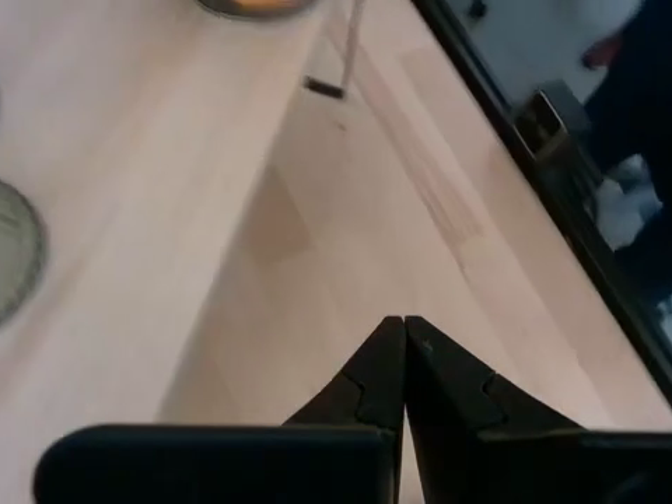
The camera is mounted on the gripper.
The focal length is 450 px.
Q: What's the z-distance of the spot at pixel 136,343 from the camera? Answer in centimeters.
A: 17.0 centimeters
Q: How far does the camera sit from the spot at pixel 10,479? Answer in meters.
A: 0.152 meters
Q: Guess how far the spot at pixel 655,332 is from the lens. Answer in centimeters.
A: 34.0 centimeters
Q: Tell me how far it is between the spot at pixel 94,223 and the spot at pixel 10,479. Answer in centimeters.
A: 9.3 centimeters
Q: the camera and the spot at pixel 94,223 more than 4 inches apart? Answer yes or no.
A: Yes
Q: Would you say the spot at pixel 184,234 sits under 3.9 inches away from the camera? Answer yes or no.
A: No
